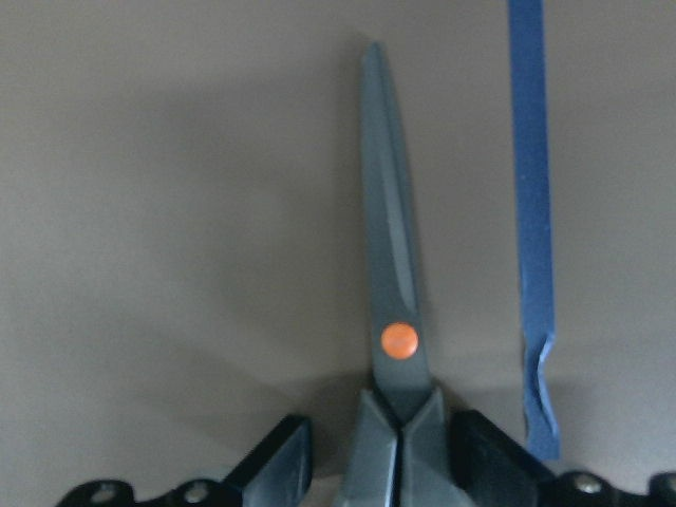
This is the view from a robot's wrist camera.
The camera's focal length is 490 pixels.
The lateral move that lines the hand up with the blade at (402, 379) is 0.5 cm right.
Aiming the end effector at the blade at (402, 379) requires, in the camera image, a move up.
